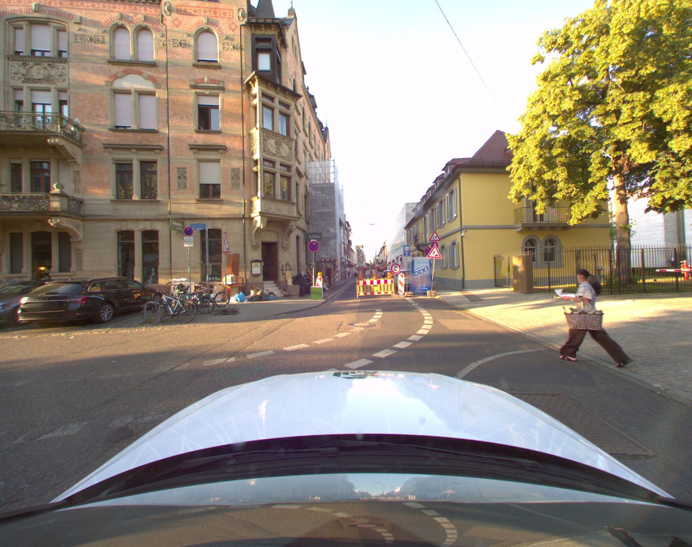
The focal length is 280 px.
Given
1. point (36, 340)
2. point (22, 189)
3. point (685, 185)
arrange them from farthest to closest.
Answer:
point (22, 189) → point (685, 185) → point (36, 340)

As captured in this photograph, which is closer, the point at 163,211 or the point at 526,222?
the point at 163,211

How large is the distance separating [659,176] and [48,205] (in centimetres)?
2871

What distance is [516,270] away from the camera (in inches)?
569

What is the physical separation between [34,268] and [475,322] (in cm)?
2120

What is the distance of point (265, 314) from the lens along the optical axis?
10157 mm

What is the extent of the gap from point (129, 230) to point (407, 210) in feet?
125

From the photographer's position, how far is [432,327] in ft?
24.0

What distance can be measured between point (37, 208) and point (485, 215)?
24.4 meters

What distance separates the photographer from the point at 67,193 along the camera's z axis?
1479 centimetres

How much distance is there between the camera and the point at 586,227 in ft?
61.1

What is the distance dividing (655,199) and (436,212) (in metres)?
14.3

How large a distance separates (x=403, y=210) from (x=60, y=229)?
4241 cm

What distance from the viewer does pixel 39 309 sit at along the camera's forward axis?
26.8 feet

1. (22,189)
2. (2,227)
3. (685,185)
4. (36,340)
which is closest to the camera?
(36,340)

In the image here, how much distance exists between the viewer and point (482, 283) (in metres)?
18.0

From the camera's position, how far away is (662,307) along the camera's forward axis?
8308 millimetres

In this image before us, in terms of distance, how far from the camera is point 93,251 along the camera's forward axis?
48.3 feet

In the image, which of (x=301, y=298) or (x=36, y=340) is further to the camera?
(x=301, y=298)

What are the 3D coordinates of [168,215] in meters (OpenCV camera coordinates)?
(-9.37, -3.01, 14.80)

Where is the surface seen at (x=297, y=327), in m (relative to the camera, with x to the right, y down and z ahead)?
(-1.29, 1.44, 7.59)

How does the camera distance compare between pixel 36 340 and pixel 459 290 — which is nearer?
pixel 36 340

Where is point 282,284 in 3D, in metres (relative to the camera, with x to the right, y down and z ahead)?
(-3.82, 0.65, 16.75)
